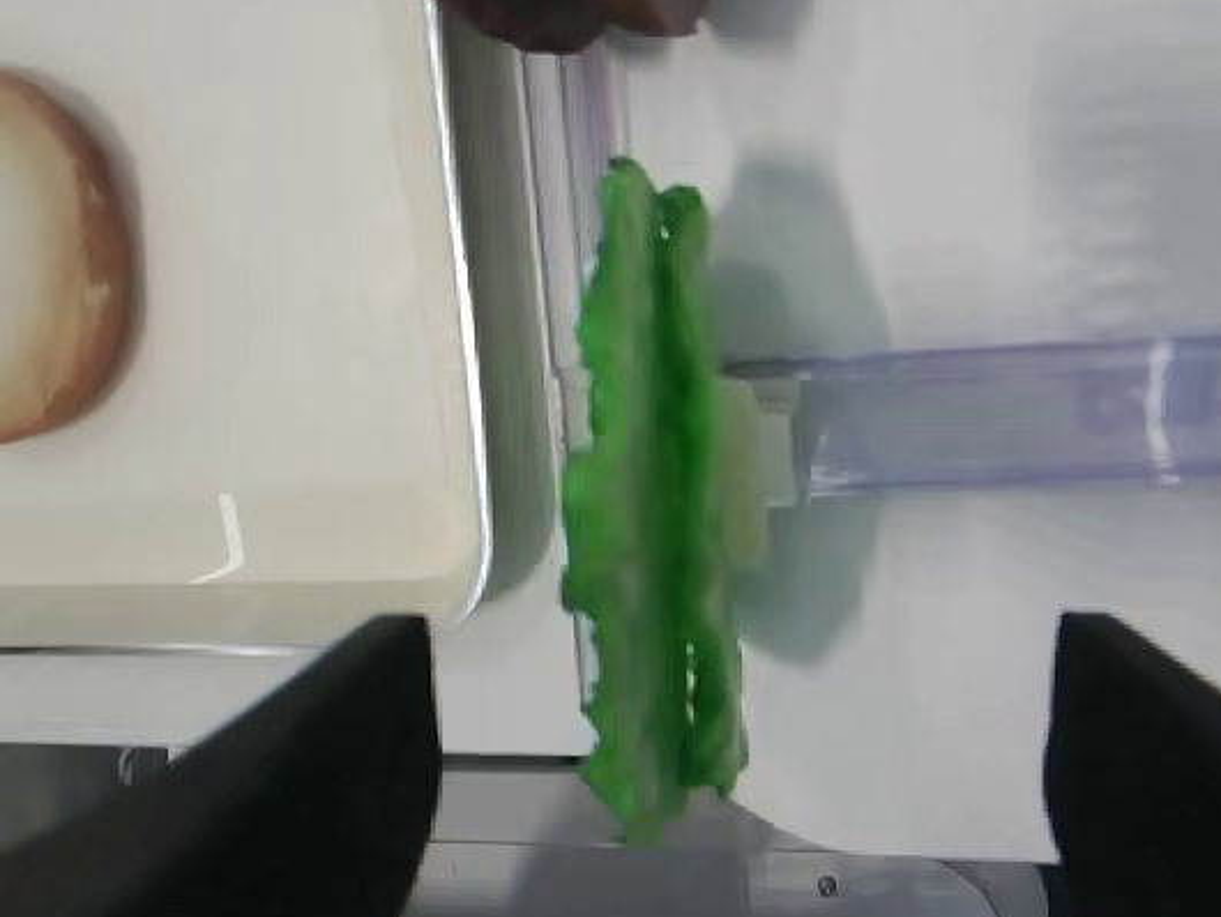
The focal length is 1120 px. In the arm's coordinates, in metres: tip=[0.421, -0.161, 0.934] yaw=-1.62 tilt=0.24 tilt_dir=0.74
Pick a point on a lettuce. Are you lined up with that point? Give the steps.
Lettuce: at (655, 535)
Where the gripper would land: (846, 427)
Error right in the image ≈ -0.021 m
Error up in the image ≈ 0.003 m
Image right, in the arm's axes = (cos(yaw), sin(yaw)) = (cos(-1.62), sin(-1.62)) = (-0.049, -0.999)
Image up, in the arm's axes = (-sin(yaw), cos(yaw)) = (0.999, -0.049)
Move = error right × image right + error up × image up = -0.021 × (-0.049, -0.999) + 0.003 × (0.999, -0.049) = (0.004, 0.021) m
Goal = tip + move = (0.421, -0.161) + (0.004, 0.021) = (0.425, -0.140) m
Distance to move = √(0.004² + 0.021²) = 0.021 m
Lined up (within 0.02 m)? 0.021 ≥ 0.02, so no
